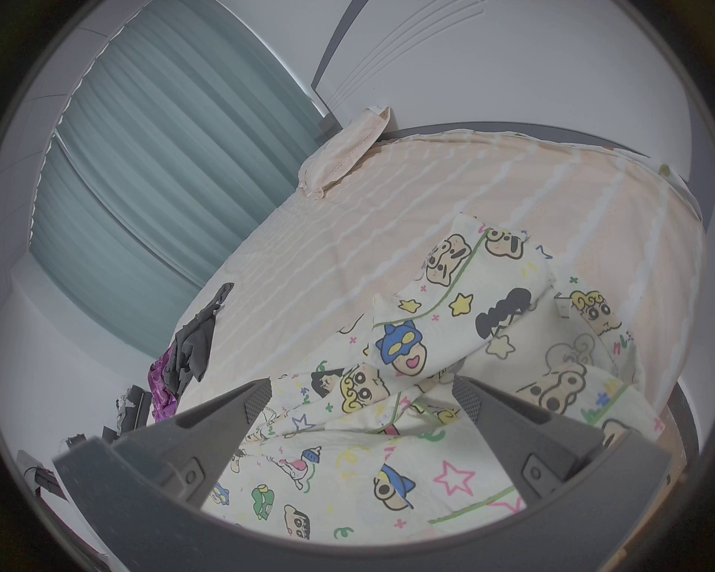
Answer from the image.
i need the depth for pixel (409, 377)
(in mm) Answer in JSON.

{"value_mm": 132}

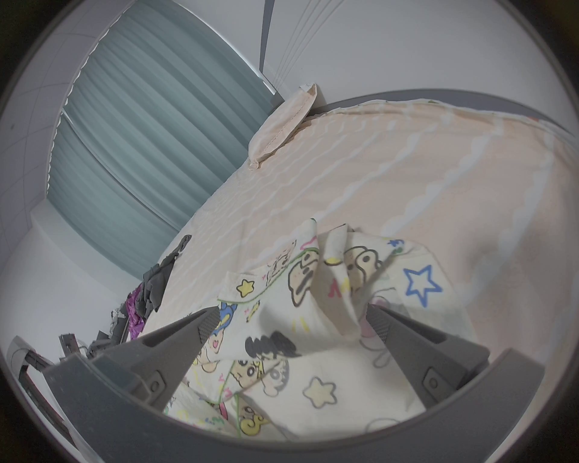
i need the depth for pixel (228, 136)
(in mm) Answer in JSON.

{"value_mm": 1257}

